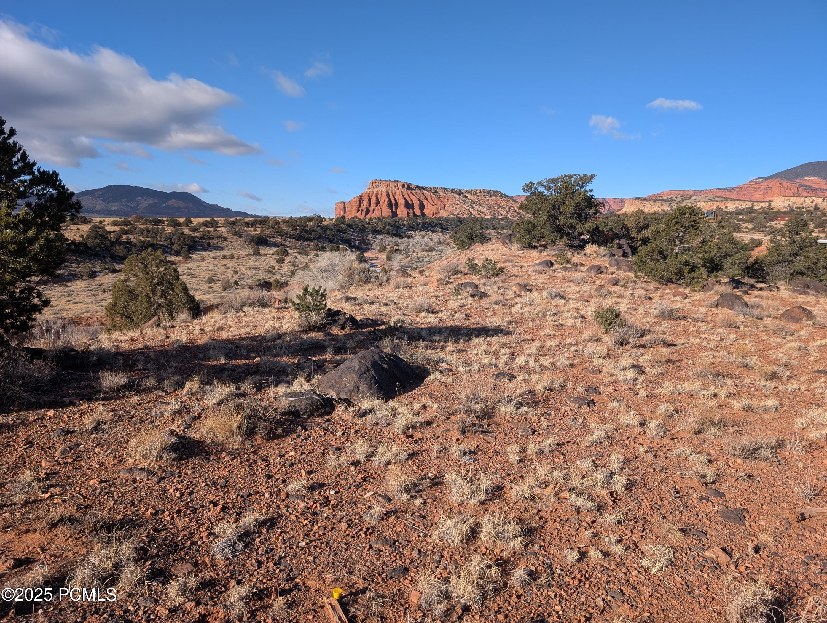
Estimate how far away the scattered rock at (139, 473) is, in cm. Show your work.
Edges: (120, 471), (155, 474)
Physical size ≈ 41.1 cm
Apparent size = √((155 - 120)² + (474 - 471)²) = 35 px
Focal length ≈ 390 px
Depth = focal length × physical size / apparent size = 390 × 41.1 / 35 = 458.0 cm
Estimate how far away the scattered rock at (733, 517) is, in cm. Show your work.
Edges: (718, 514), (744, 515)
Physical size ≈ 29.7 cm
Apparent size = √((744 - 718)² + (515 - 514)²) = 26 px
Depth = focal length × physical size / apparent size = 390 × 29.7 / 26 = 445.5 cm
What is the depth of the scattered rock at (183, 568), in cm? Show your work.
Edges: (171, 571), (194, 565)
Physical size ≈ 20.3 cm
Apparent size = √((194 - 171)² + (571 - 565)²) = 24 px
Depth = focal length × physical size / apparent size = 390 × 20.3 / 24 = 329.9 cm
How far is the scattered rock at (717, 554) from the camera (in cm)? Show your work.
Edges: (707, 549), (730, 562)
Physical size ≈ 25.3 cm
Apparent size = √((730 - 707)² + (562 - 549)²) = 26 px
Depth = focal length × physical size / apparent size = 390 × 25.3 / 26 = 379.5 cm
